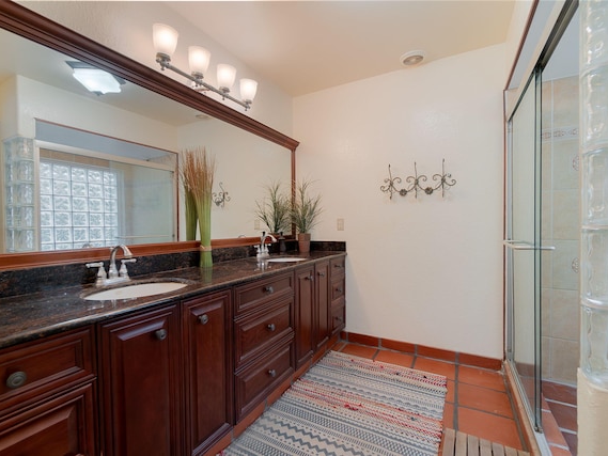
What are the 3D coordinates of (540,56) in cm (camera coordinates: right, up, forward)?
(106, 77, 130)

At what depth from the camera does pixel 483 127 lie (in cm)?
215

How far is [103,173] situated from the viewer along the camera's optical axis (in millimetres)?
1405

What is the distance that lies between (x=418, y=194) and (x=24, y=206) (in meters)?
2.43

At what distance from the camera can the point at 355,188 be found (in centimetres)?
261

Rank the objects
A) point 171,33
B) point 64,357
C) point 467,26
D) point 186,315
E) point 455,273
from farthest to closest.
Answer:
point 455,273 → point 467,26 → point 171,33 → point 186,315 → point 64,357

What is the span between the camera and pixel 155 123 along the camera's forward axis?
5.39ft

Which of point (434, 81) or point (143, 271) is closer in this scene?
point (143, 271)

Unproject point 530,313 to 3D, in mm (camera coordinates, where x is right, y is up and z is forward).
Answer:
(1242, -470, 1586)

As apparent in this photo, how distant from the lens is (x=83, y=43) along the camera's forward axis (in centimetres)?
125

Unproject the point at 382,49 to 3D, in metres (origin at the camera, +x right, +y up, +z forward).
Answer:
(0.58, 1.34, 2.13)

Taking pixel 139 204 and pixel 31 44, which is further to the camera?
pixel 139 204

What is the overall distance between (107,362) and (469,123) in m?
2.60

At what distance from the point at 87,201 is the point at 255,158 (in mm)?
1352

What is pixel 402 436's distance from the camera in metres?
1.50

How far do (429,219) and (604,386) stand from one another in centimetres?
173

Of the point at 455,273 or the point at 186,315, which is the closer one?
the point at 186,315

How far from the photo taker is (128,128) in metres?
1.51

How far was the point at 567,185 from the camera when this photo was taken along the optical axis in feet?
5.50

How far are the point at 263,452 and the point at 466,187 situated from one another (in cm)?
218

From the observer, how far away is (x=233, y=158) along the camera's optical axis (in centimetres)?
219

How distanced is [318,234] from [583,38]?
7.18ft

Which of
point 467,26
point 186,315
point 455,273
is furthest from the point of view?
point 455,273
